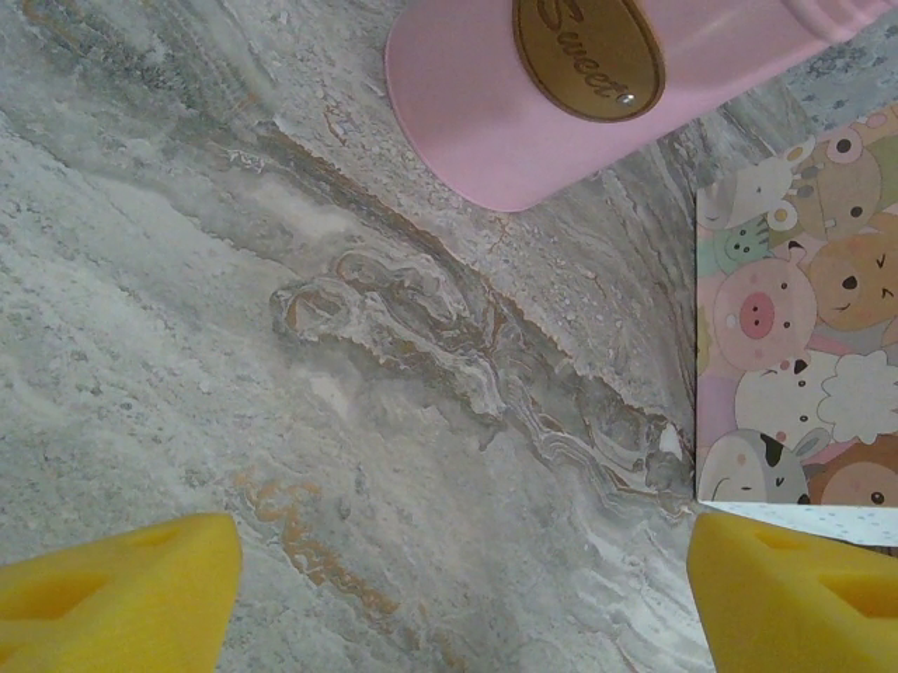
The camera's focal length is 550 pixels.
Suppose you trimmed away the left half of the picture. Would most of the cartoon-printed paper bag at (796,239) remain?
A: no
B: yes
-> B: yes
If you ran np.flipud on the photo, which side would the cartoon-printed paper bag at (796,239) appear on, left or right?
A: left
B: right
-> B: right
